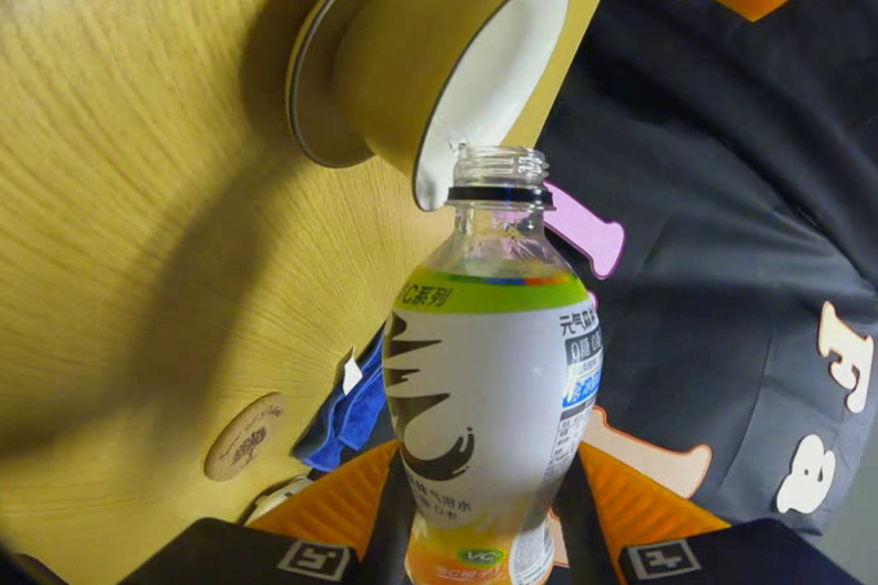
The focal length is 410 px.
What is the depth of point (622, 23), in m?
0.749
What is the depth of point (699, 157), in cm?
81.7
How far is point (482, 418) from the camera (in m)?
0.078
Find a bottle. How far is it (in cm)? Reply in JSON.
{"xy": [491, 331], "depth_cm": 7.8}
